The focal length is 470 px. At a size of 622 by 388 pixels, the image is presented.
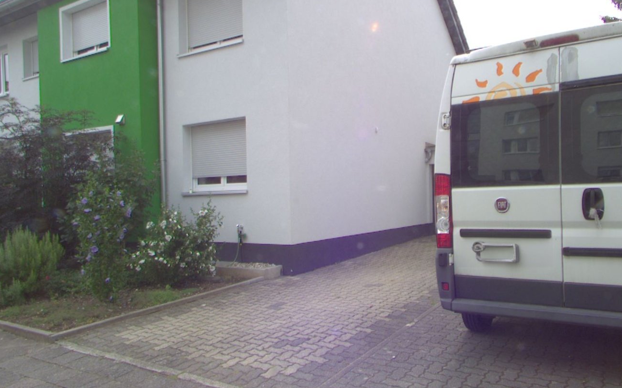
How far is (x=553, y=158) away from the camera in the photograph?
338 cm

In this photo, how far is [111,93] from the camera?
997 centimetres

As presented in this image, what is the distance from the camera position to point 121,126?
32.1 feet

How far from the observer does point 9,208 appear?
842 centimetres

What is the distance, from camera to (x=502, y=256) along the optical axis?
3.60m

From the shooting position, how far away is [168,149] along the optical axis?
9.80m

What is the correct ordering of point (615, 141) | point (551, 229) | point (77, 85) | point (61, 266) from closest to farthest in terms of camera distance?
point (615, 141) < point (551, 229) < point (61, 266) < point (77, 85)

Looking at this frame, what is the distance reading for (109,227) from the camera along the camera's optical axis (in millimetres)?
6496

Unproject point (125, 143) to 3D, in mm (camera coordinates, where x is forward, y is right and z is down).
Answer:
(9727, -3678, -969)

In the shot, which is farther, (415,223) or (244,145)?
(415,223)

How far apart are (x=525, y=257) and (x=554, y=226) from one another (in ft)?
1.00

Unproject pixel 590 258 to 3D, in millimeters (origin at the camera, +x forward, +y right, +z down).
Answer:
(3218, 1992, 443)

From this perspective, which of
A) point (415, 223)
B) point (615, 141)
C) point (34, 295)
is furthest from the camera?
point (415, 223)

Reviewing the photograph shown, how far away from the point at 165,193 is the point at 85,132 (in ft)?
5.87

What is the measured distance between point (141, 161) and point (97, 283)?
6.64 feet

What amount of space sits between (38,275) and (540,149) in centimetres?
682

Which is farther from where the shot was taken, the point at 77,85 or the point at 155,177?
the point at 77,85

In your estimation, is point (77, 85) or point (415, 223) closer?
point (77, 85)

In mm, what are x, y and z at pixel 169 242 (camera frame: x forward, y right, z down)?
(7173, -2093, 692)

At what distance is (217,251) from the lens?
7745 mm

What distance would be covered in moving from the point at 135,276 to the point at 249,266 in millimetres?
1817

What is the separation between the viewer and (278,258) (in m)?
8.18

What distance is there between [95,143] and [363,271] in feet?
17.4
